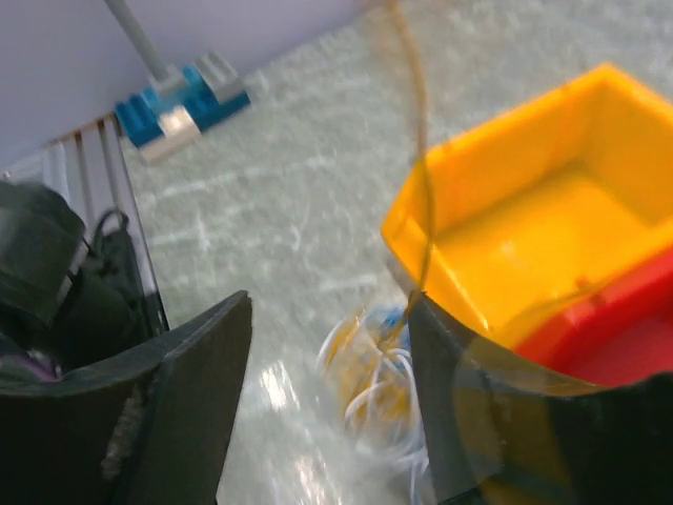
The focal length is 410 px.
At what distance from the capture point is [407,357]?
0.893ft

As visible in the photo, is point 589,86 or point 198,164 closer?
point 589,86

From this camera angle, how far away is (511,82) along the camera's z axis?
38.9 centimetres

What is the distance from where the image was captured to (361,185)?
359mm

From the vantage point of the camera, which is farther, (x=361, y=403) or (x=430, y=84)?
(x=430, y=84)

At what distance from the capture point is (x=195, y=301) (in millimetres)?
331

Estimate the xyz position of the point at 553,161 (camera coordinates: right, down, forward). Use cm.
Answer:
(15.7, -6.7, 30.8)

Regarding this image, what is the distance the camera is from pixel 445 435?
0.318 feet

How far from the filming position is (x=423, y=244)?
26.2cm

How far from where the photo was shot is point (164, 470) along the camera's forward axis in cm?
8.0

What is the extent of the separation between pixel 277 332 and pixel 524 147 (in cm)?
21.6

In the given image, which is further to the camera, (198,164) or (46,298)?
(198,164)

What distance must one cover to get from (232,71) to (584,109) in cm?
33.4

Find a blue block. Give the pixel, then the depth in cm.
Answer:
(189,105), 43.6 cm

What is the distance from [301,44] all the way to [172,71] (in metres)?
0.16

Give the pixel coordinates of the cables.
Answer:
(391, 391)

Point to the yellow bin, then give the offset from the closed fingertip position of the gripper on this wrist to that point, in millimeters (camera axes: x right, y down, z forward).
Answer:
(547, 210), offset (156, -48, 156)

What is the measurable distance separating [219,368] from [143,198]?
1.154ft

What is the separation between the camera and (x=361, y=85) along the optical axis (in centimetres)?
43.3

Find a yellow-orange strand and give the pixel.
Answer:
(429, 210)

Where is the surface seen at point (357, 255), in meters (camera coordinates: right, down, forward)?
(0.010, 0.004, 0.323)
